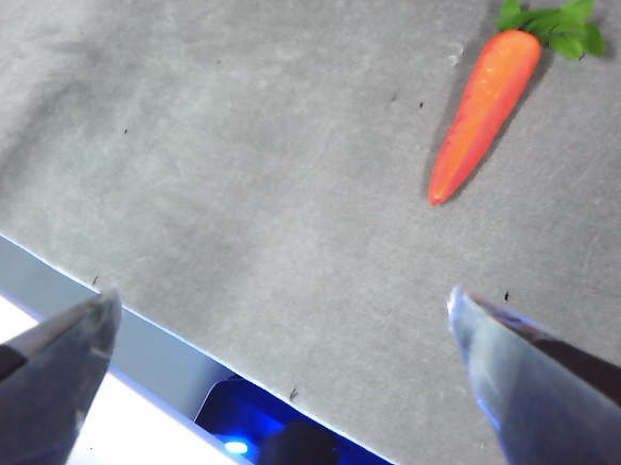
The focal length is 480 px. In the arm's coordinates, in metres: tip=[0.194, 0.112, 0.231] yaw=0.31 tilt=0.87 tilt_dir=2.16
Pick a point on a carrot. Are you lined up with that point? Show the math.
Carrot: at (509, 58)
Where the gripper would land if it went straight down: (389, 384)
Gap right in the picture ≈ 0.107 m
Gap up in the picture ≈ 0.208 m
Picture right, in the arm's axes = (cos(yaw), sin(yaw)) = (cos(0.31), sin(0.31)) = (0.952, 0.305)
Picture up, in the arm's axes = (-sin(yaw), cos(yaw)) = (-0.305, 0.952)
Move = gap right × picture right + gap up × picture up = 0.107 × (0.952, 0.305) + 0.208 × (-0.305, 0.952) = (0.038, 0.231) m
Goal = tip + move = (0.194, 0.112) + (0.038, 0.231) = (0.232, 0.343) m
Length of the move = √(0.038² + 0.231²) = 0.234 m
Lined up (within 0.02 m)? 0.234 ≥ 0.02, so no
